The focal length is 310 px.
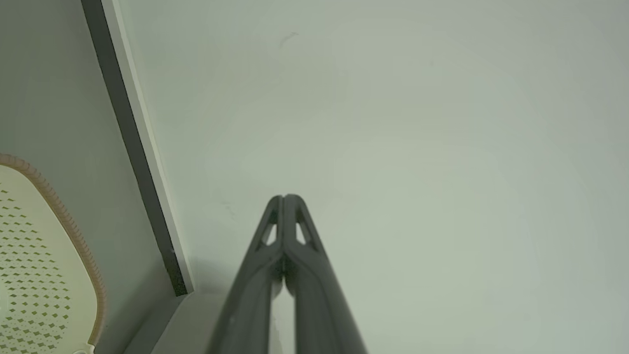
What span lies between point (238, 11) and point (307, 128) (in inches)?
6.24

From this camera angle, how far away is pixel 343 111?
0.382m

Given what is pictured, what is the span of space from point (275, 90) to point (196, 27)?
0.405 ft

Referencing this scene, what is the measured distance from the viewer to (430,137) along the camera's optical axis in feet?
1.243

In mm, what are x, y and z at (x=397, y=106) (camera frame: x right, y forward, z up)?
(93, 369, 80)

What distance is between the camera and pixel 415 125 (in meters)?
0.374

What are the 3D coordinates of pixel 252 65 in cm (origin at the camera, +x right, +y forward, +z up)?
(-7.6, 37.6, 13.6)

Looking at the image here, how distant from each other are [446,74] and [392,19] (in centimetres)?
8.1

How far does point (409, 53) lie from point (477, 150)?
0.452 ft

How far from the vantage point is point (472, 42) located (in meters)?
0.343

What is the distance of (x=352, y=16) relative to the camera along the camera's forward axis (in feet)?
1.095

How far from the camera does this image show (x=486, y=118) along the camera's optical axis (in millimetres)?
363

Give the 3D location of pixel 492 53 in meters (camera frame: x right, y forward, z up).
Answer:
(0.190, 0.353, 0.132)

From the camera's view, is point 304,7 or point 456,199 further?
point 456,199

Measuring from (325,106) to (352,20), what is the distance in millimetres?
97

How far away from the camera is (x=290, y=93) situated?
0.384 m

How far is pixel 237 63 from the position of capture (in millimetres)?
379

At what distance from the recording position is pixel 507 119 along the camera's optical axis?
0.373 m

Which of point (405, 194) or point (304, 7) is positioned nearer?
point (304, 7)

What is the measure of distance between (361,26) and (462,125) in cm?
15.5
